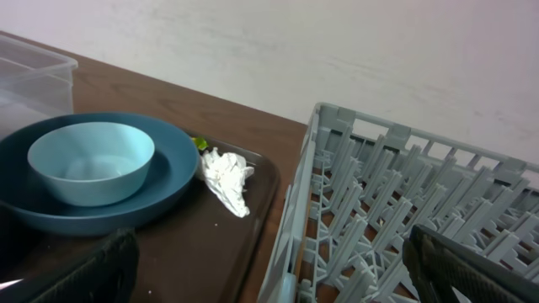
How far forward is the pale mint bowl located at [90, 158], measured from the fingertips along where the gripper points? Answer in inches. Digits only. 9.2
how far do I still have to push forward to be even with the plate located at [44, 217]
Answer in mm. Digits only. 100
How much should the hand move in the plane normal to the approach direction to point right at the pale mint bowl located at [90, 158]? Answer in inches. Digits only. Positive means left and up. (+8.8, -3.2)
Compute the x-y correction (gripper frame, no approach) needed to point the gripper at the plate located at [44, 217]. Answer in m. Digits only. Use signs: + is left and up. (+0.178, -0.067)
